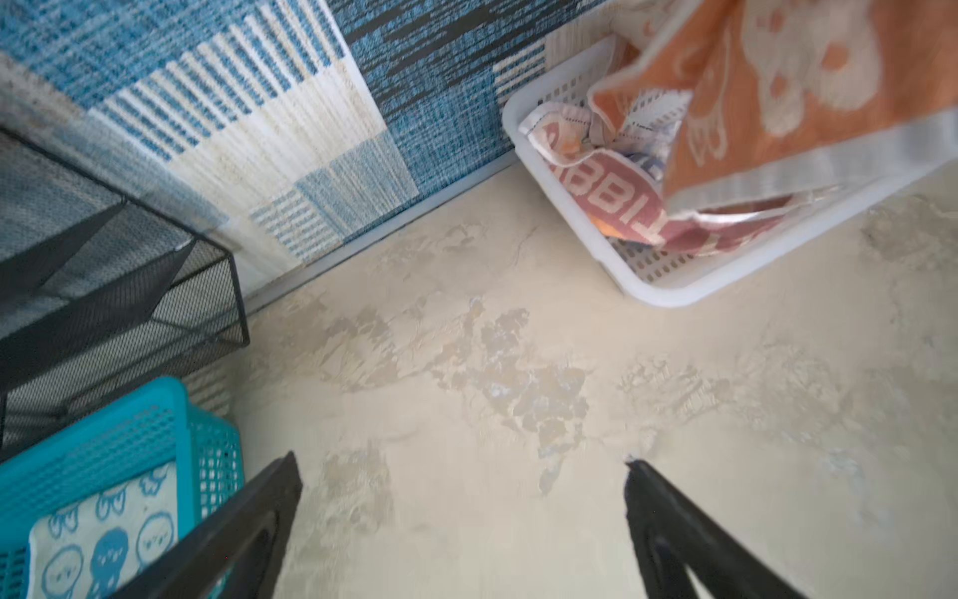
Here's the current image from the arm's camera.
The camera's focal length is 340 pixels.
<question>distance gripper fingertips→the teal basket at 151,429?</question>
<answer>18 inches</answer>
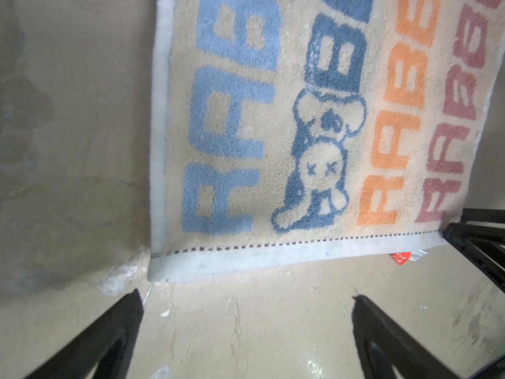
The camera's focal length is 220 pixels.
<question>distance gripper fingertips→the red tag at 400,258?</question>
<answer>7 inches</answer>
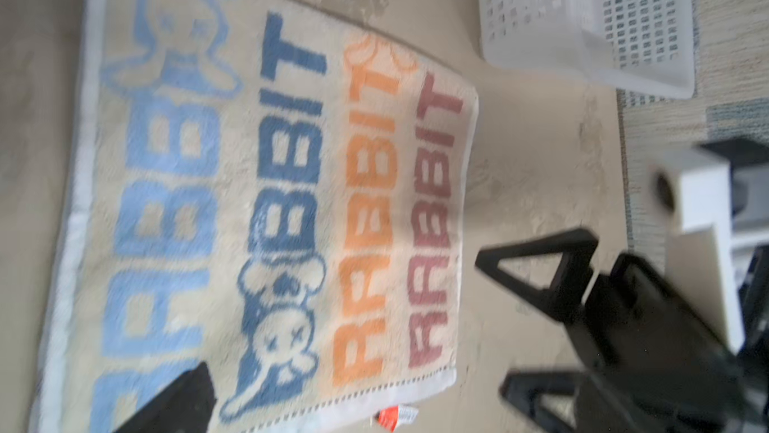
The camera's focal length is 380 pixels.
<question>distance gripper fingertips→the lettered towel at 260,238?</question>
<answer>6 inches</answer>
